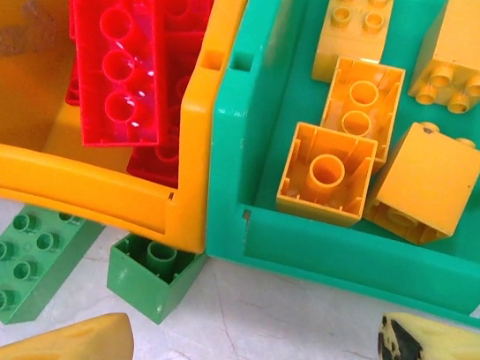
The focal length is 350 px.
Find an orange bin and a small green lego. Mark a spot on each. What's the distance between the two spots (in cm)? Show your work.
Orange bin: pixel (86, 176), depth ~ 13.8 cm
Small green lego: pixel (152, 273), depth ~ 14.1 cm
Offset across the image ~ 4.7 cm
Depth offset = 14.1 - 13.8 = 0.3 cm
Straight-line distance = sqrt(offset across the image**2 + depth offset**2) = sqrt(4.7**2 + 0.3**2) = 4.7 cm
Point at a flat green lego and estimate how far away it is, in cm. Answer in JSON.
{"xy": [24, 262], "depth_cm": 15.6}
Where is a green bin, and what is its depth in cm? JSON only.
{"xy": [341, 243], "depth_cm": 12.5}
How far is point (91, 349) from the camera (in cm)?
7.2
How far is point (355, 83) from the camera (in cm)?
16.0
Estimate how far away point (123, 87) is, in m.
0.14
